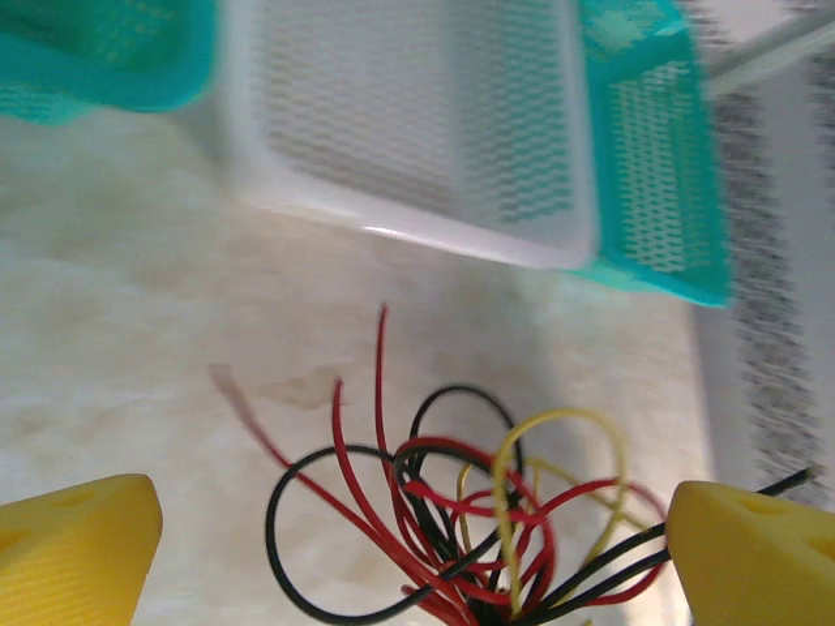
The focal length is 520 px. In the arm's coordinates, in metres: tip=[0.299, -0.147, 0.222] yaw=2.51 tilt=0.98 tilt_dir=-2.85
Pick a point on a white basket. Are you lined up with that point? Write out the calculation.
White basket: at (418, 131)
Spot straight below the gripper: (121, 472)
Error right in the picture ≈ 0.171 m
Error up in the picture ≈ 0.258 m
Picture right, in the arm's axes = (cos(yaw), sin(yaw)) = (cos(2.51), sin(2.51)) = (-0.807, 0.590)
Picture up, in the arm's axes = (-sin(yaw), cos(yaw)) = (-0.590, -0.807)
Move = error right * picture right + error up * picture up = 0.171 * (-0.807, 0.590) + 0.258 * (-0.590, -0.807) = (-0.290, -0.107) m
New position = tip + move = (0.299, -0.147) + (-0.290, -0.107) = (0.009, -0.254) m
Length of the move = sqrt((-0.290)^2 + (-0.107)^2) = 0.309 m
Lined up (within 0.02 m)? 0.309 >= 0.02, so no
